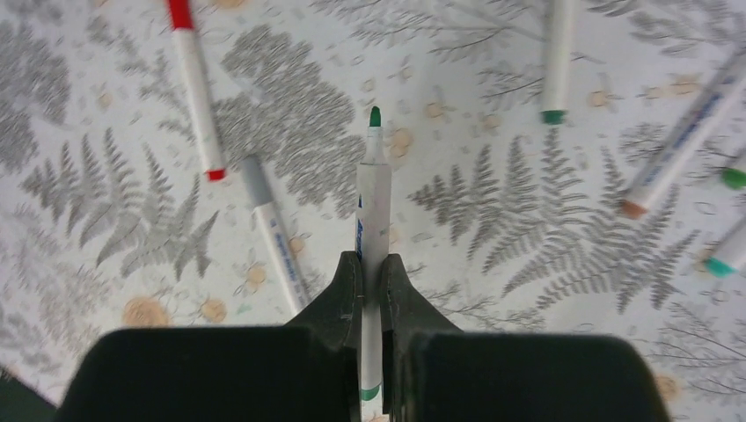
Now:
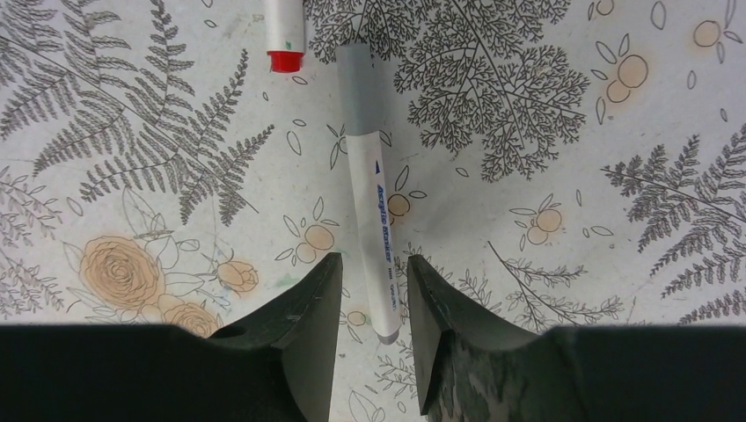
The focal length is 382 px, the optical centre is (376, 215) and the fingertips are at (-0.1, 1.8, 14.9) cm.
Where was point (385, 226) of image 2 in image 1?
[286, 258]
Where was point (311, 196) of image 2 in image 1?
[246, 249]
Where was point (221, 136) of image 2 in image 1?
[191, 223]
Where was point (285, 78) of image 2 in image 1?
[218, 184]
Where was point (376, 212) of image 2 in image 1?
[278, 250]
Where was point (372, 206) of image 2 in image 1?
[275, 247]
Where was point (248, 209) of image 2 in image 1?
[212, 265]
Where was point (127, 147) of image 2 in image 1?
[143, 240]
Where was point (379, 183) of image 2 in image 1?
[276, 232]
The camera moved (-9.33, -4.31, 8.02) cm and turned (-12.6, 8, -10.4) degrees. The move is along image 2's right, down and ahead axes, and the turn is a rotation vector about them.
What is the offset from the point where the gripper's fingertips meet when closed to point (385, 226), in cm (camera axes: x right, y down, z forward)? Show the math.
Same point in image 1: (286, 258)
Lens distortion: small
With the camera's turn undone = (286, 258) rotated by (12.6, -8, 10.4) degrees = (228, 151)
Disparity in x = 228 − 385 = -157 px
Pixels from centre = 228 − 376 = -148 px
Depth = (focal length × move right − pixels from centre × move ahead) / disparity = (382 × (-9.33) − (-148) × 8.02) / (-157) = (-3564.06 − (-1186.96)) / (-157) = -2377.1 / (-157) = 15.1 cm
Right of the camera = (x − centre x) × depth / focal length = (385 − 376) × 15.1 / 382 = 0.4 cm
Down from the camera = (y − centre y) × depth / focal length = (226 − 215) × 15.1 / 382 = 0.4 cm
Offset = (right, down, depth) − fingertips = (0.4, 0.4, 15.1) − (-0.1, 1.8, 14.9) = (0.5, -1.4, 0.2) cm
Between the fingers? maybe
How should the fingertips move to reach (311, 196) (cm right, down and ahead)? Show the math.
Same point in image 1: (246, 249)
Lens distortion: small
With the camera's turn undone = (246, 249) rotated by (12.6, -8, 10.4) degrees = (185, 133)
Disparity in x = 185 − 311 = -126 px
Pixels from centre = 185 − 376 = -191 px
Depth = (focal length × move right − pixels from centre × move ahead) / disparity = (382 × (-9.33) − (-191) × 8.02) / (-126) = (-3564.06 − (-1531.82)) / (-126) = -2032.24 / (-126) = 16.1 cm
Right of the camera = (x − centre x) × depth / focal length = (311 − 376) × 16.1 / 382 = -2.7 cm
Down from the camera = (y − centre y) × depth / focal length = (196 − 215) × 16.1 / 382 = -0.8 cm
Offset = (right, down, depth) − fingertips = (-2.7, -0.8, 16.1) − (-0.1, 1.8, 14.9) = (-2.6, -2.6, 1.2) cm
Between the fingers? no
